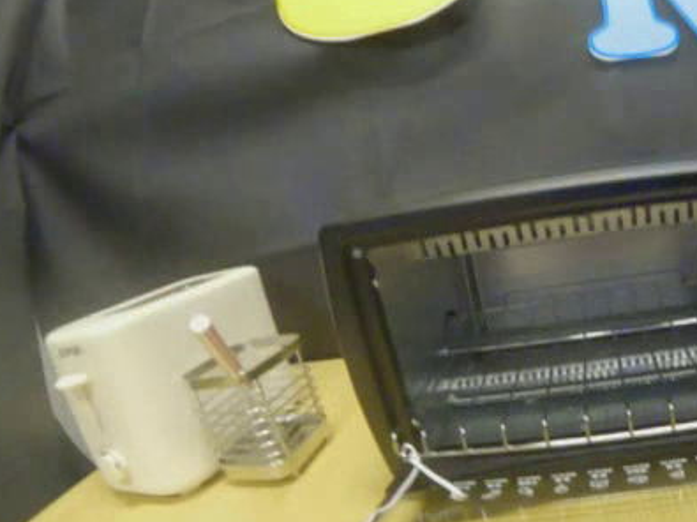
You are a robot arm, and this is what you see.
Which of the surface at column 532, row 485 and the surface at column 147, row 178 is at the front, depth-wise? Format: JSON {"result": "surface at column 532, row 485"}
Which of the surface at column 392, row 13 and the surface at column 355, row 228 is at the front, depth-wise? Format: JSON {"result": "surface at column 355, row 228"}
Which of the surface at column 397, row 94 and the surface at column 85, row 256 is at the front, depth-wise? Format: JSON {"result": "surface at column 397, row 94"}
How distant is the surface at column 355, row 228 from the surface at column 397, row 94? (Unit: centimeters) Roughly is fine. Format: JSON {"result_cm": 45}
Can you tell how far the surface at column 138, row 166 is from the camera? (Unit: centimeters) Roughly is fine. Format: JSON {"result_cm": 86}
